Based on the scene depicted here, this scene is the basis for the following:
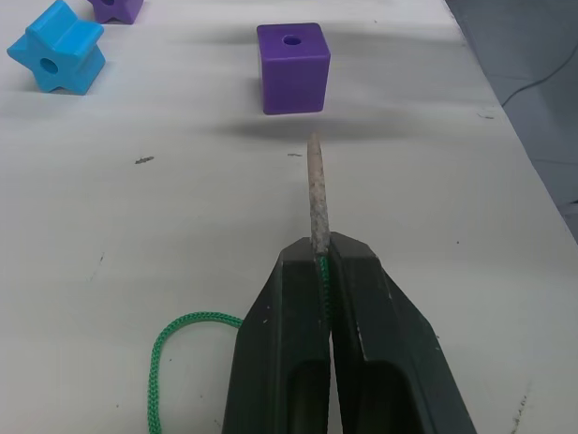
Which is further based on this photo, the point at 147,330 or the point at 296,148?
the point at 296,148

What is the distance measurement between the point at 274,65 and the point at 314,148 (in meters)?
0.050

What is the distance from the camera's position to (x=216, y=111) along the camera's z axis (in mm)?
179

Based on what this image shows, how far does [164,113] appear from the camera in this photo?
0.178 m

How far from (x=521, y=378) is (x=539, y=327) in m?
0.019

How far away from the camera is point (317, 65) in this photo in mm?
157

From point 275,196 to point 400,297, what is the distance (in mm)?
85

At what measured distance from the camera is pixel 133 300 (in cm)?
12.1

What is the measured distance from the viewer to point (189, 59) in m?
0.204

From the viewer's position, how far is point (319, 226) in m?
0.097

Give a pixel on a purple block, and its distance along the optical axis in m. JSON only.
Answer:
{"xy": [293, 67], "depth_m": 0.156}

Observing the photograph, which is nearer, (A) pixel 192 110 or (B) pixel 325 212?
(B) pixel 325 212

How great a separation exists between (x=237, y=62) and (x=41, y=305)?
5.96 inches

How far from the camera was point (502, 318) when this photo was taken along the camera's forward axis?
0.395ft

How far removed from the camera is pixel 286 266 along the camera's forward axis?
0.078 metres

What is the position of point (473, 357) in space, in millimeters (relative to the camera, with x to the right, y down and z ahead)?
(57, 43, 113)

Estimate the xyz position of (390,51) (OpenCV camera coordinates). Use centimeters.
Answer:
(5.9, -9.7, 21.3)

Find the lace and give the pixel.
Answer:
[315,190]

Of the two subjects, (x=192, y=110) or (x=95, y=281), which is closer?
(x=95, y=281)
